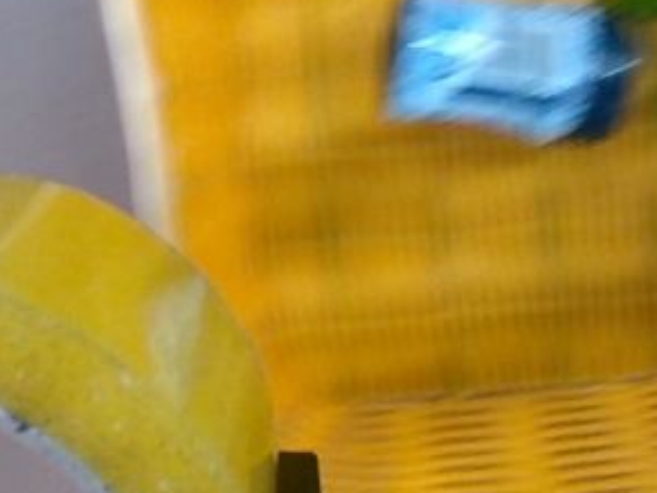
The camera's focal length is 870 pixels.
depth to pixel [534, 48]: 28.2 cm
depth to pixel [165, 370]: 11.7 cm
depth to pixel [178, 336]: 12.8 cm
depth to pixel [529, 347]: 36.3 cm
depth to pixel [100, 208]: 14.1 cm
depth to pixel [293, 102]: 33.1 cm
